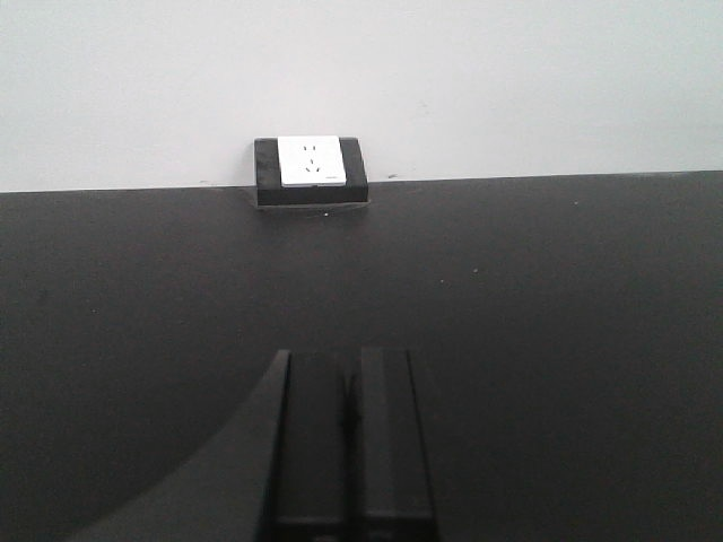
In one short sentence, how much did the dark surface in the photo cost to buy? The photo can't show what the surface cost.
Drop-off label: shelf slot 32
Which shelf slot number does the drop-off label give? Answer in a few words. Slot 32
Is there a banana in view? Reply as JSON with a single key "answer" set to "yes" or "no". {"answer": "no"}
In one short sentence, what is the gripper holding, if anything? The gripper isn't holding anything.
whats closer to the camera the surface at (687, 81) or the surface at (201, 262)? The surface at (201, 262).
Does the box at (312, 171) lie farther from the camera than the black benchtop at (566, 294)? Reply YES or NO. YES.
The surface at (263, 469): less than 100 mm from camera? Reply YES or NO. YES.
